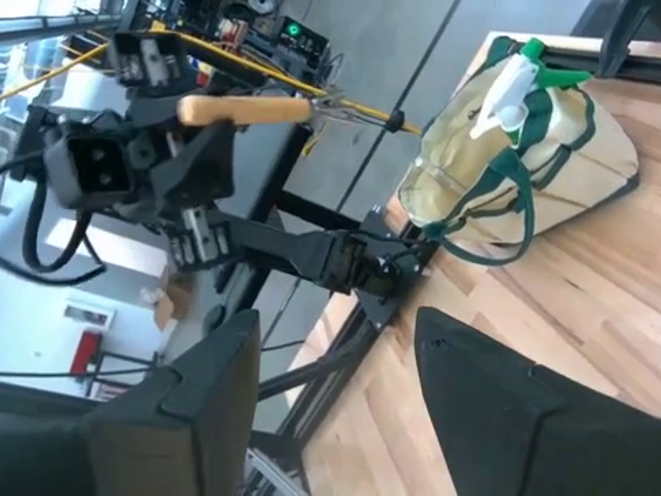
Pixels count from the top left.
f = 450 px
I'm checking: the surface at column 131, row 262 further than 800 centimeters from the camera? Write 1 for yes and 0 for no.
0

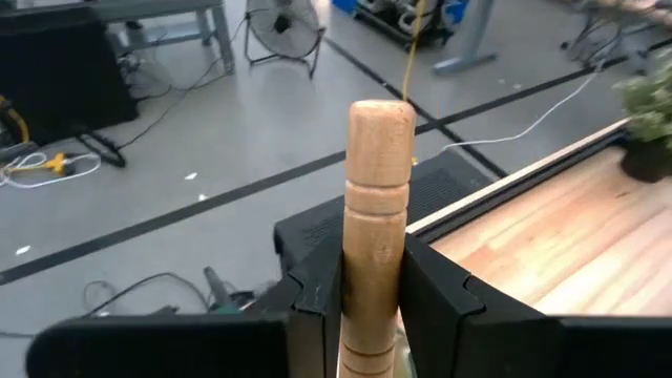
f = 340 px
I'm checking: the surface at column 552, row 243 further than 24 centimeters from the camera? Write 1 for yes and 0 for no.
1

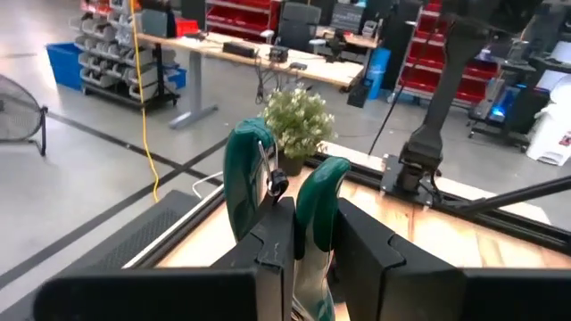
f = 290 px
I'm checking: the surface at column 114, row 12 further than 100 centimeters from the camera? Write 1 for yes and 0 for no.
1

